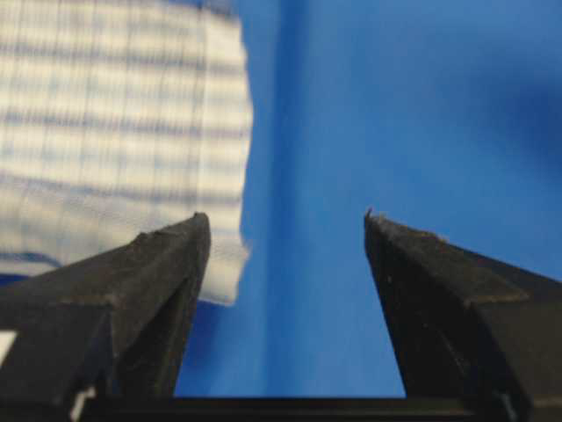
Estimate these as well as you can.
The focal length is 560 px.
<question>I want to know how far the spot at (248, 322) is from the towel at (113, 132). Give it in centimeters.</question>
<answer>about 9.2 cm</answer>
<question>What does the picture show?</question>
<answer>Two dark gripper fingers are over a blue surface, with a pale striped cloth lying at the left.</answer>
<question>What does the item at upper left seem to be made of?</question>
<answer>It seems to be made of fabric.</answer>
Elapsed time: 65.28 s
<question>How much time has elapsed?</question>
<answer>65.28 s</answer>
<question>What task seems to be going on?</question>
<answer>Handling or folding a cloth</answer>
